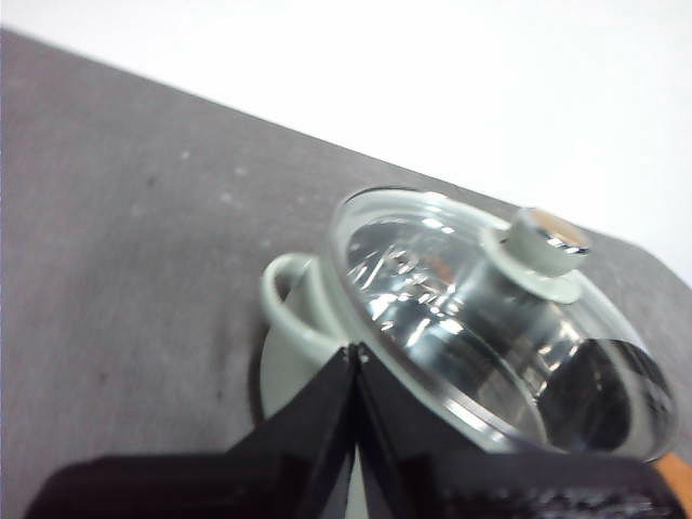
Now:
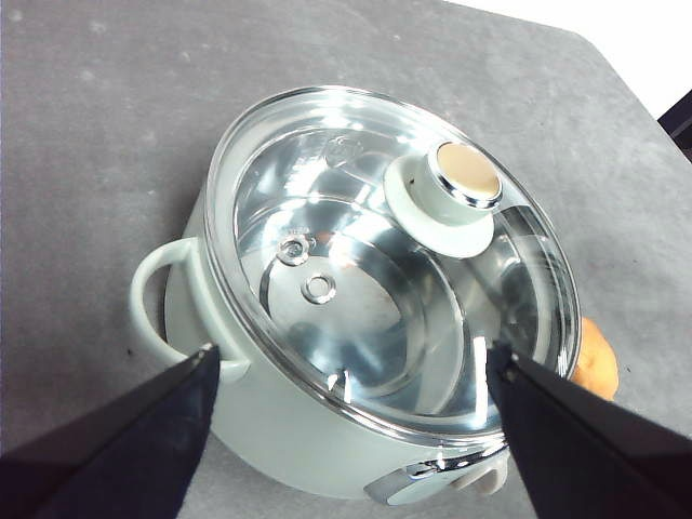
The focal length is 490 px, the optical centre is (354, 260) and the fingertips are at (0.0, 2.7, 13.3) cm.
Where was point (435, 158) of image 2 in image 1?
[528, 216]
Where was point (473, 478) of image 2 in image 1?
out of view
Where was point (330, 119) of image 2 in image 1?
[424, 219]
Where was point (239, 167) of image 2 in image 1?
[353, 225]
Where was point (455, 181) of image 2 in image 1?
[548, 231]
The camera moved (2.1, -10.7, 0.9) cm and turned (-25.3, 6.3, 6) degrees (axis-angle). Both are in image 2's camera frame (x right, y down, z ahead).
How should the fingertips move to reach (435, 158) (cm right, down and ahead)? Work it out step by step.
In image 1: (528, 216)
Lens distortion: small
Corrected for the turn = (528, 216) rotated by (25.3, -6.3, -6) degrees = (473, -40)
Shift in y = -40 - 158 = -198 px
Pixels from centre = -40 - 260 = -300 px
Depth = (focal length * move down - pixels from centre * move ahead) / shift = (490 * (-10.7) - (-300) * 0.9) / (-198) = (-5243 - (-270)) / (-198) = -4973 / (-198) = 25.1 cm
Right of the camera = (x - centre x) * depth / focal length = (435 - 354) * 25.1 / 490 = 4.1 cm
Down from the camera = (y - centre y) * depth / focal length = (158 - 260) * 25.1 / 490 = -5.2 cm
From the fingertips = (right, down, depth) - fingertips = (4.1, -5.2, 25.1) - (0.0, 2.7, 13.3) = (4.1, -7.9, 11.8) cm
Between the fingers? no
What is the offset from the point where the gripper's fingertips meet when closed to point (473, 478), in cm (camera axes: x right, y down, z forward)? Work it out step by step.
In image 1: out of view, so can't triangulate
Depth by eye ≈ 27.2 cm
Right of the camera = (x - centre x) * depth / focal length = (473 - 354) * 27.2 / 490 = 6.6 cm
Down from the camera = (y - centre y) * depth / focal length = (478 - 260) * 27.2 / 490 = 12.1 cm
From the fingertips = (right, down, depth) - fingertips = (6.6, 12.1, 27.2) - (0.0, 2.7, 13.3) = (6.6, 9.4, 13.9) cm
Between the fingers? no
